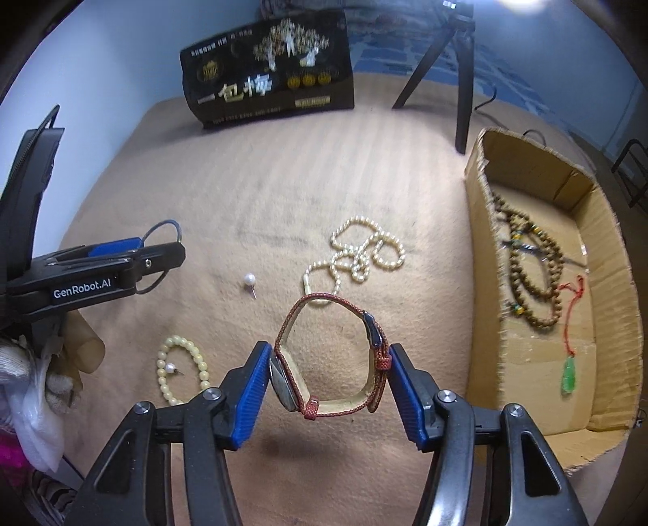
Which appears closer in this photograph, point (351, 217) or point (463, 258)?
point (463, 258)

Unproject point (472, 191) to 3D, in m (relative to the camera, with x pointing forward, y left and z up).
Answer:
(0.179, -0.126, 0.063)

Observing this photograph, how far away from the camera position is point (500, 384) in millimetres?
84

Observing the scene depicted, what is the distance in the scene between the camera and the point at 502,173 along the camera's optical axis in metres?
0.20

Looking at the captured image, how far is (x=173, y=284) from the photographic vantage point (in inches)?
8.02

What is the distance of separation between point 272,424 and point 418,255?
16.6cm

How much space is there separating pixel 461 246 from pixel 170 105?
641 mm

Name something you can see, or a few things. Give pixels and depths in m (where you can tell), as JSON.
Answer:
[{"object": "cardboard box", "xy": [485, 259], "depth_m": 0.142}, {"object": "red watch", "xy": [330, 356], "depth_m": 0.161}, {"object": "green pendant", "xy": [570, 375]}]

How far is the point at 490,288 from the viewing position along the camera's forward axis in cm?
12.4

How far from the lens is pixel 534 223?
0.542ft

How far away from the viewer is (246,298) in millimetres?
188

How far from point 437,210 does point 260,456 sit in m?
0.25

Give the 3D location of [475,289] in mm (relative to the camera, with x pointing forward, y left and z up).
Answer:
(165, -116, -18)

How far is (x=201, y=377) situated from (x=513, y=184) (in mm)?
344

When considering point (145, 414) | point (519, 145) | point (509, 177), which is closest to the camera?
point (145, 414)

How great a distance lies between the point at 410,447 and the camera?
12.5 cm

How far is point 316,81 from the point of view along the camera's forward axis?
0.26 meters

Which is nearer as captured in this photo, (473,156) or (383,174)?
(473,156)
